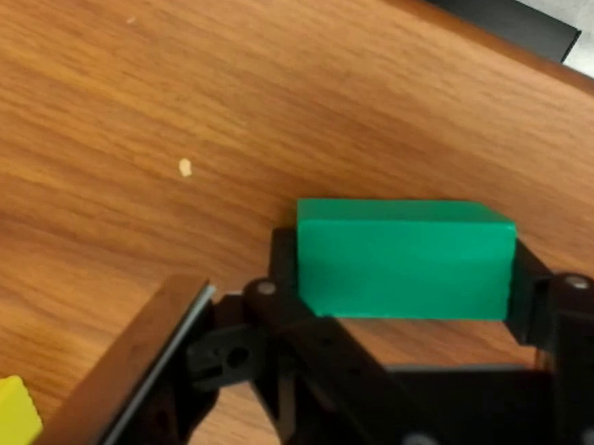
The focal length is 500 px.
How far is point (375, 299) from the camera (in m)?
0.146
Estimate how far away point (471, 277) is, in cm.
14.4
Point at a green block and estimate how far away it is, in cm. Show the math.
Pixel: (406, 268)
Opposite edges: (297, 257), (513, 261)
Span in the image = sqrt((513 - 297)^2 + (261 - 257)^2) = 216 px
Real span: about 6.1 cm
Depth = focal length * real span / span in the image = 500 * 6.1 / 216 = 14.1 cm
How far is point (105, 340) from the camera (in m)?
0.186
